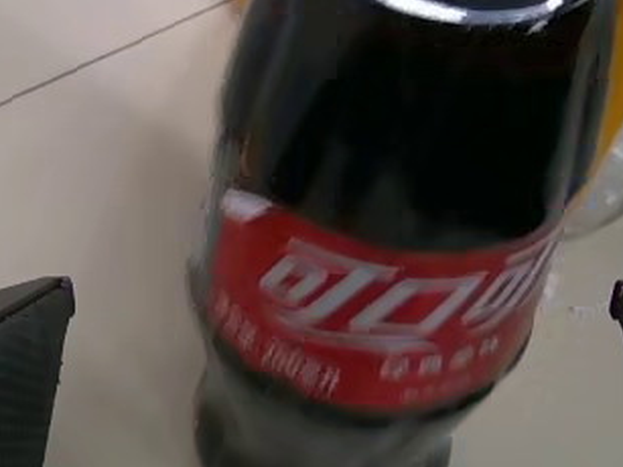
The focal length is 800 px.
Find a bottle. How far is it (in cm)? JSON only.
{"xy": [414, 94], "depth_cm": 8.7}
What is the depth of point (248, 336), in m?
0.12
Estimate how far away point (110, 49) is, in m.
0.26
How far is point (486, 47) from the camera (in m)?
0.08
